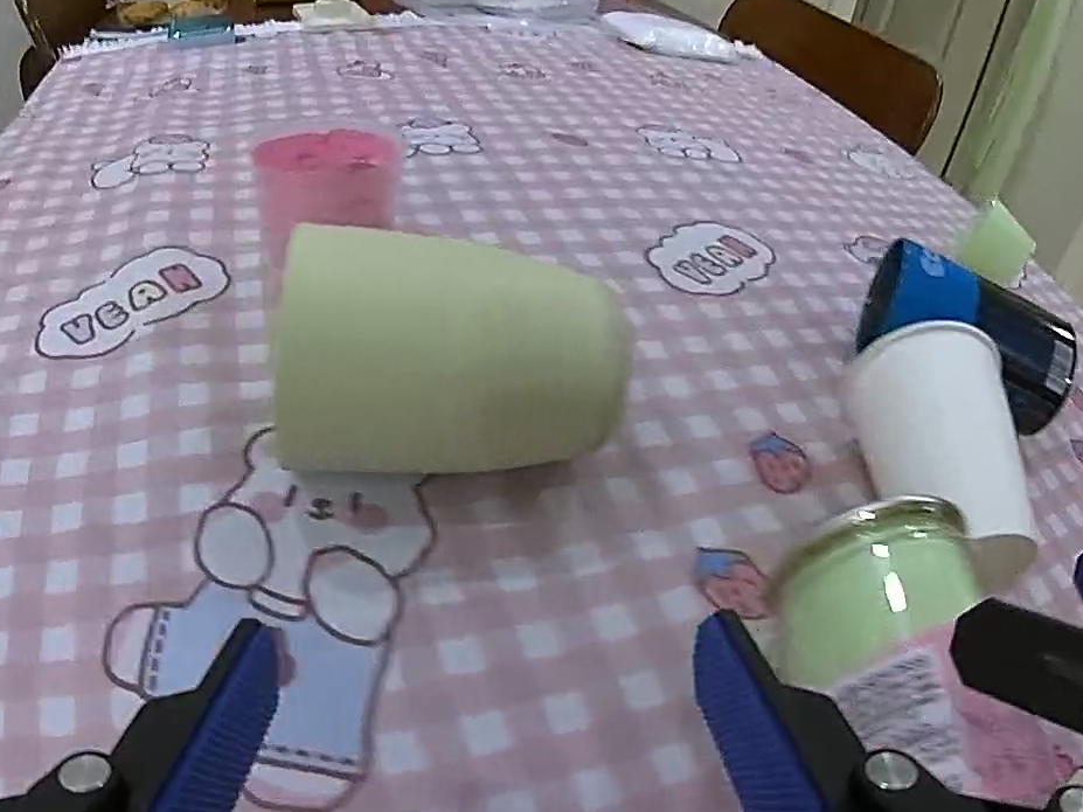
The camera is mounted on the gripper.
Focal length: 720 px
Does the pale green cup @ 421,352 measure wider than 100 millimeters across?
No
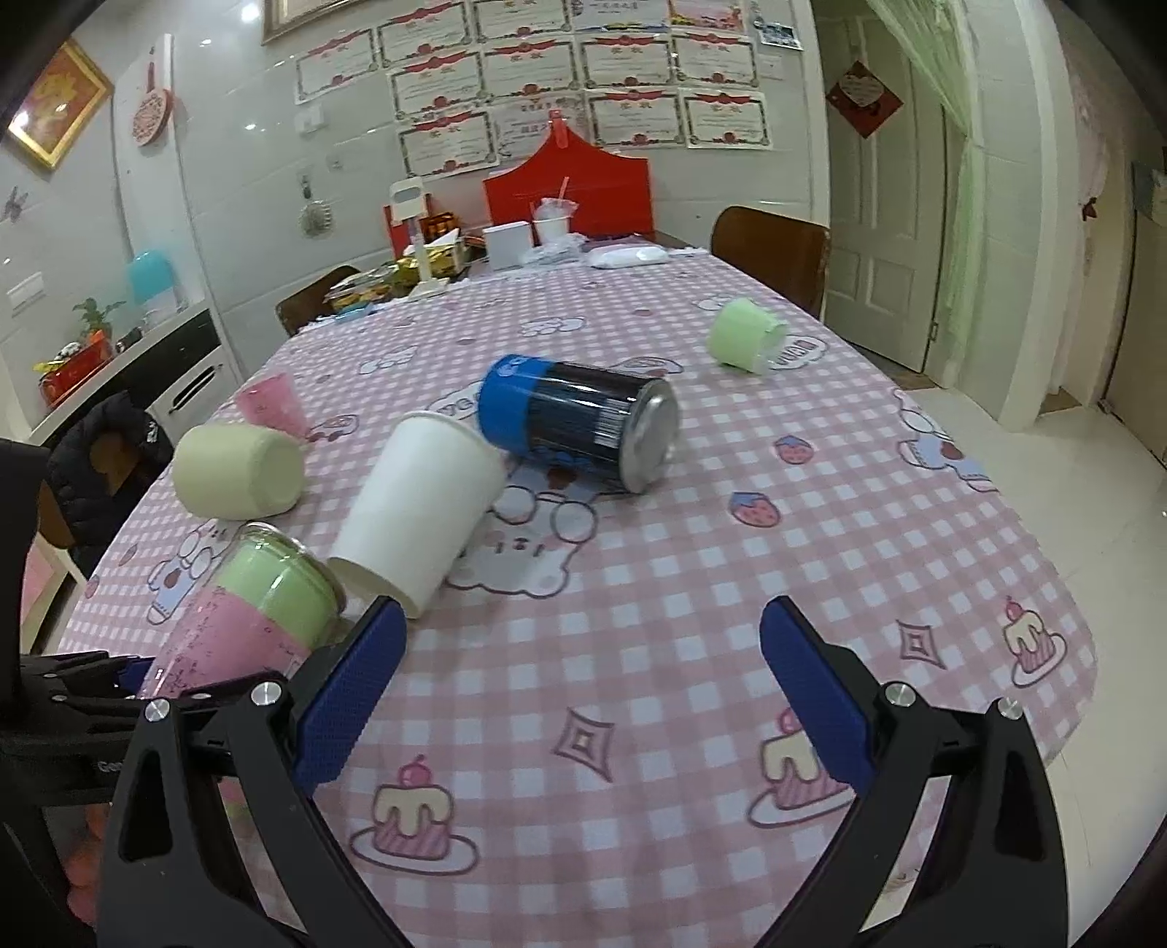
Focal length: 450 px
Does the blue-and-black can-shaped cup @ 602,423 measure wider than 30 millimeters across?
Yes
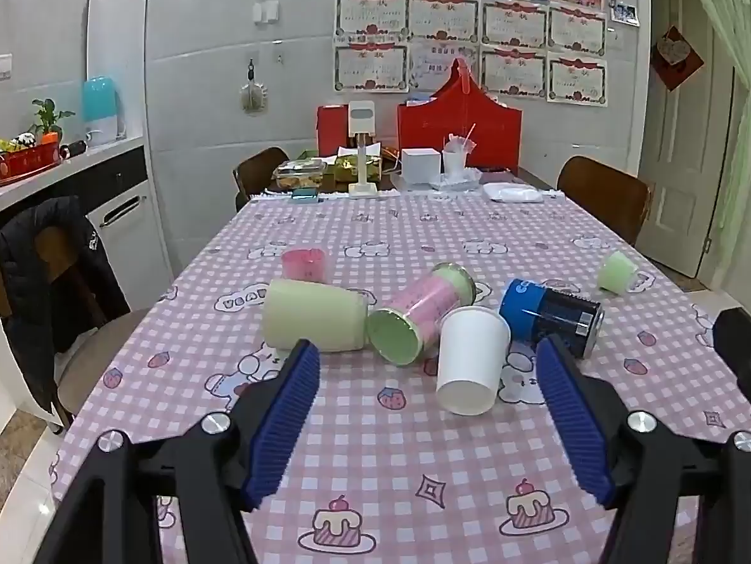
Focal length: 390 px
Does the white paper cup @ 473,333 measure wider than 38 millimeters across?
Yes
